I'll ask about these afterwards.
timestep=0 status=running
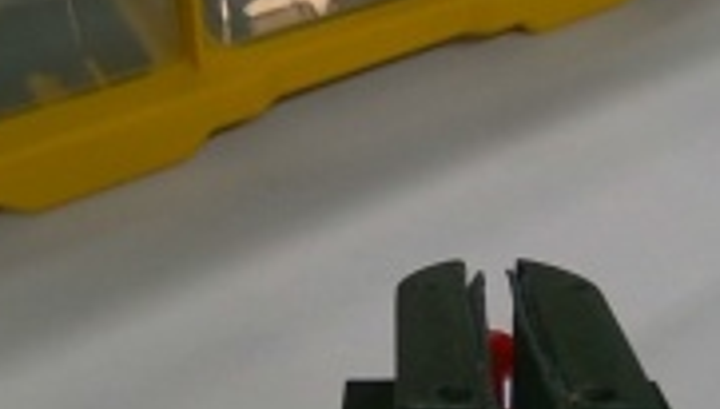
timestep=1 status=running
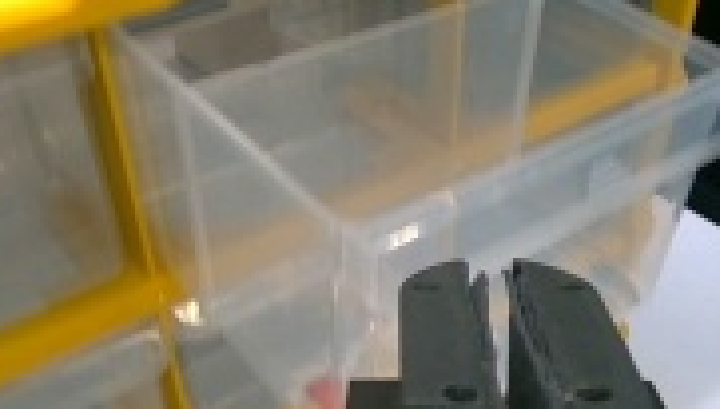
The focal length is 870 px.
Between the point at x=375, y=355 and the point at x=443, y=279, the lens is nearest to the point at x=443, y=279.
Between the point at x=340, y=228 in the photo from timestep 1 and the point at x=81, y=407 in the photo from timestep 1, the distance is 0.145 m.
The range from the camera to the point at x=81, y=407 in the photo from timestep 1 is 0.261 m.
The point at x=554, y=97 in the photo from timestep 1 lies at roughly 0.269 m from the camera.
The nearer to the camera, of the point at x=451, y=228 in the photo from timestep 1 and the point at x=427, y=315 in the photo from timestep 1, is the point at x=427, y=315 in the photo from timestep 1.
